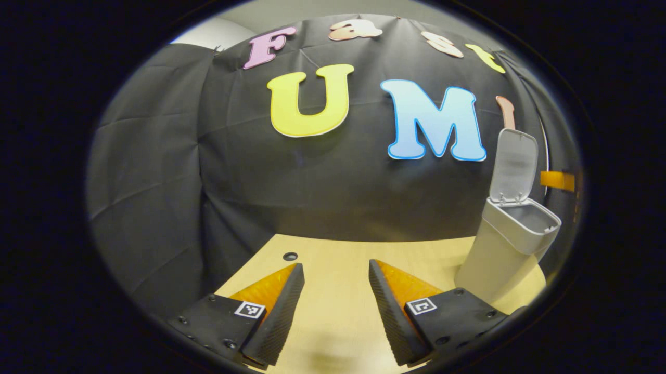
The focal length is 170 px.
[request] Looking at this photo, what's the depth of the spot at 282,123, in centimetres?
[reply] 54.3 cm
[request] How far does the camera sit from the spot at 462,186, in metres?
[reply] 0.474 m
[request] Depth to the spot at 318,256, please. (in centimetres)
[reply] 56.9 cm
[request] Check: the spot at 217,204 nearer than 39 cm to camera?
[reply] no
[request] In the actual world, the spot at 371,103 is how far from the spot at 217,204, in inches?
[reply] 35.7 in
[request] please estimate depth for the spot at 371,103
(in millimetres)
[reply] 464 mm
